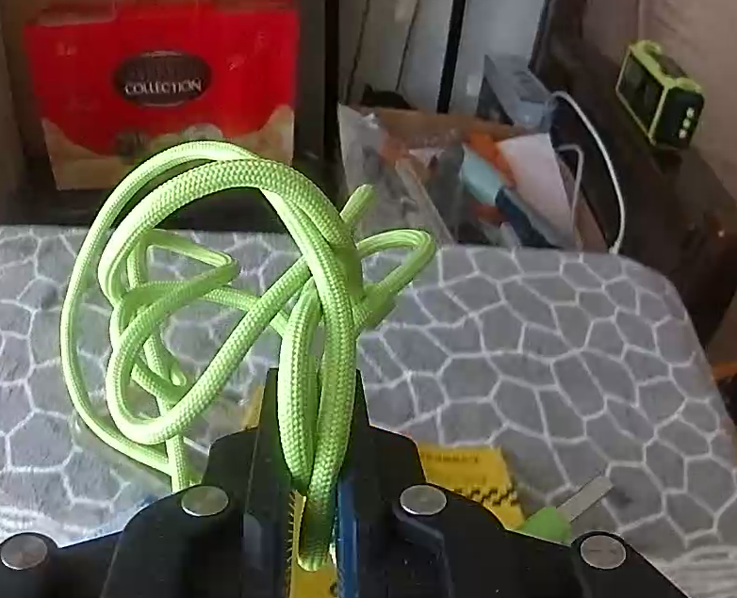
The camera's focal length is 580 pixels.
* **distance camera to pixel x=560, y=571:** 77 mm.
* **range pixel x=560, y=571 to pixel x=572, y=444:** 235 mm.
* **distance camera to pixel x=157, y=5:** 593 mm.
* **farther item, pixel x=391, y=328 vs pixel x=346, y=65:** Pixel x=346, y=65.
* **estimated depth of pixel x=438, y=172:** 775 mm.
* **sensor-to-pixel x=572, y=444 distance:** 294 mm.
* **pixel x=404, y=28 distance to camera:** 1053 mm.
